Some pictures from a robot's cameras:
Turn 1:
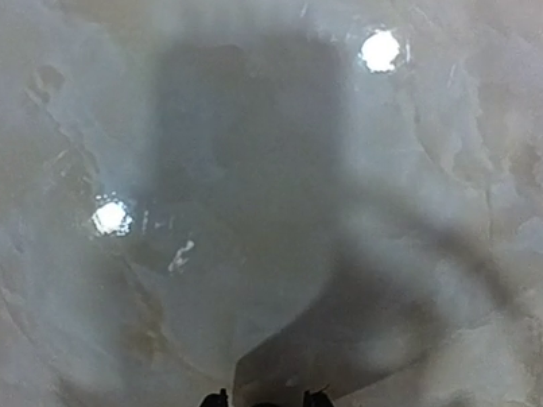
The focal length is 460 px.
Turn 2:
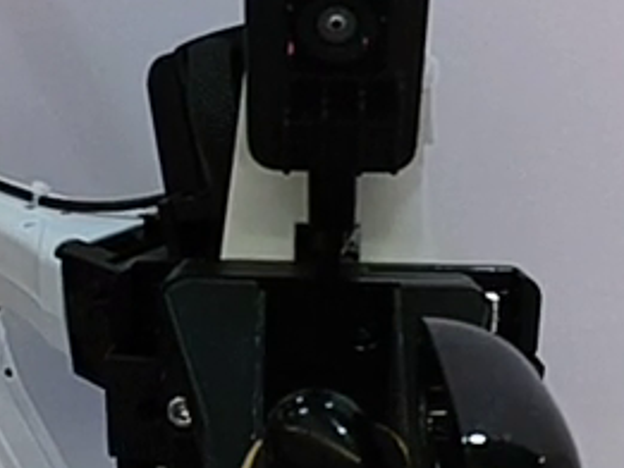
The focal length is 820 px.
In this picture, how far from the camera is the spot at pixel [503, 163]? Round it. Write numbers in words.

Fifty-seven centimetres.

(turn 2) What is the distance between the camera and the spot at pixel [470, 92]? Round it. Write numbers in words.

Fifty-six centimetres.

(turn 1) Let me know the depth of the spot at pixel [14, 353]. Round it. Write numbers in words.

Eleven centimetres.

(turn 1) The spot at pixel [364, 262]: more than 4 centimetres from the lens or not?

Yes.

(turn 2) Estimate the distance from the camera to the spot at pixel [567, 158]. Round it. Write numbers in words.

Fifty-six centimetres.

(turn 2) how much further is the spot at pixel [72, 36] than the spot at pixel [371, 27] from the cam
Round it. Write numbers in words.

Forty-three centimetres.

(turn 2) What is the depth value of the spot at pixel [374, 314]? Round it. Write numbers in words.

Seventeen centimetres.

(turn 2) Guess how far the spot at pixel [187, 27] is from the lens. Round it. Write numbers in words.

Fifty-seven centimetres.

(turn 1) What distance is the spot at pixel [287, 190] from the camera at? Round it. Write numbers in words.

Nine centimetres.

